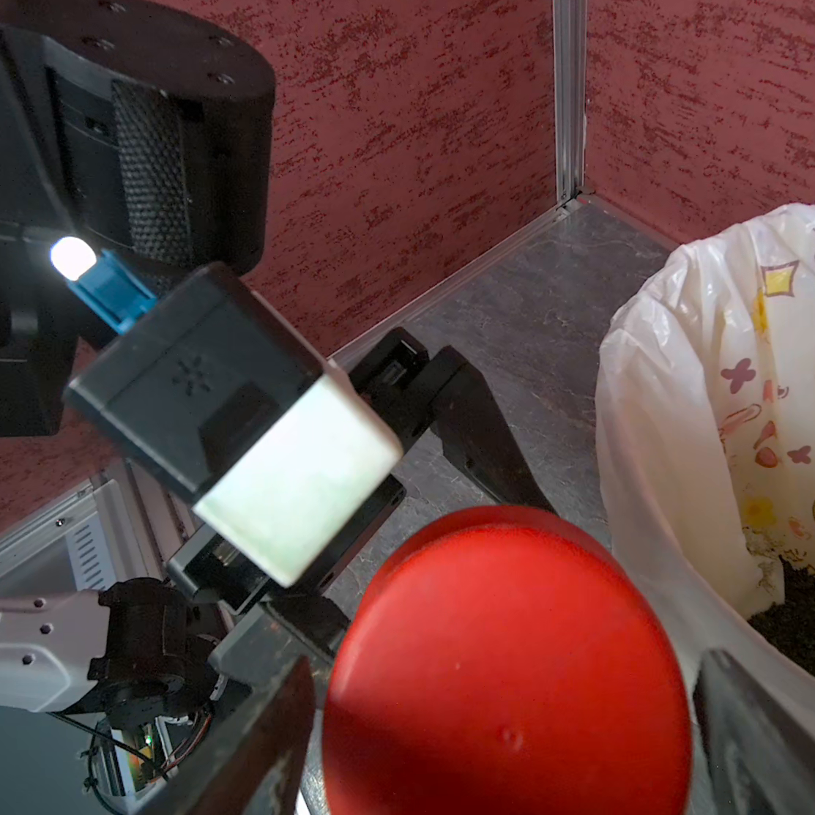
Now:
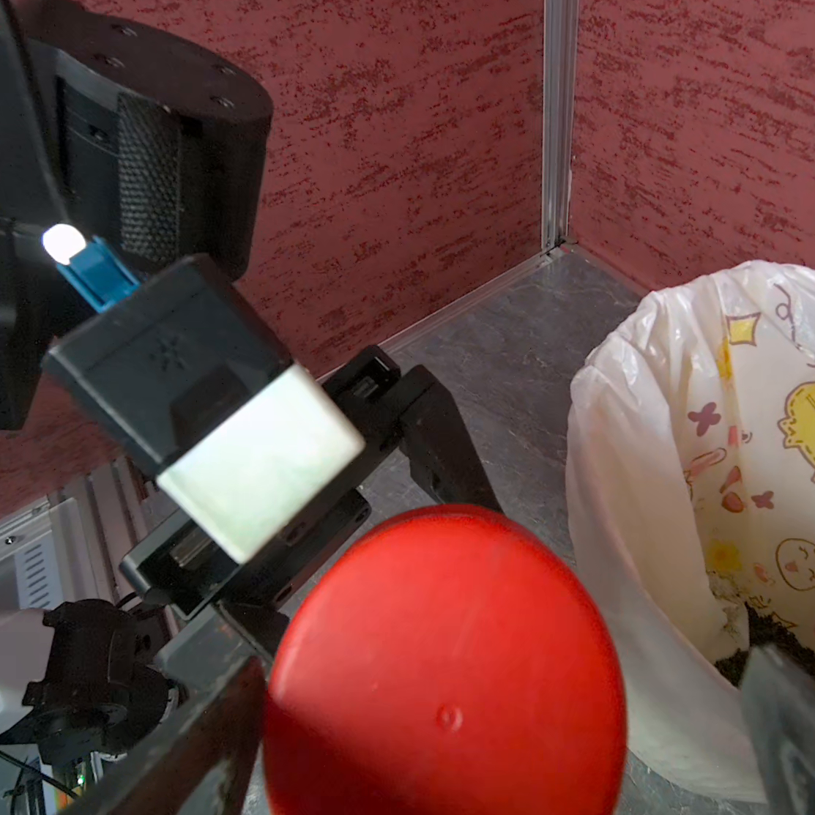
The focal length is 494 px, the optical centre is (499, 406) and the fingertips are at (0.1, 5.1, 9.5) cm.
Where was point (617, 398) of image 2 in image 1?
[649, 361]
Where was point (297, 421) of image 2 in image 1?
[330, 434]
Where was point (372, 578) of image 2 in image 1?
[419, 595]
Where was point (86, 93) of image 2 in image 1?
[78, 83]
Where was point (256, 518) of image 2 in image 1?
[298, 540]
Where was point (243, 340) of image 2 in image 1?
[267, 353]
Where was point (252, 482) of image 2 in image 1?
[291, 503]
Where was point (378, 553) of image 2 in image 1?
[422, 568]
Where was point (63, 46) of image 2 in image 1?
[49, 32]
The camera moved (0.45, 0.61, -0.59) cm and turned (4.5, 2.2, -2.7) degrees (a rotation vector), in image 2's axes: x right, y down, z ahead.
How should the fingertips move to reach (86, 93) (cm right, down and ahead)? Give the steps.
In image 1: (78, 83)
Lens distortion: small, but non-square pixels can throw off triangulation
Depth ≈ 13.0 cm
Right of the camera ≈ -10.9 cm
Down from the camera ≈ -7.7 cm
Offset = (right, down, depth) − fingertips = (-10.9, -7.7, 13.0) − (0.1, 5.1, 9.5) = (-11.0, -12.8, 3.5) cm
Between the fingers? no
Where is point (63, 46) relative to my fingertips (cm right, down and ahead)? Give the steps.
In image 1: (49, 32)
Lens distortion: small, but non-square pixels can throw off triangulation
Depth ≈ 12.8 cm
Right of the camera ≈ -11.4 cm
Down from the camera ≈ -8.7 cm
Offset = (right, down, depth) − fingertips = (-11.4, -8.7, 12.8) − (0.1, 5.1, 9.5) = (-11.5, -13.8, 3.3) cm
Between the fingers? no
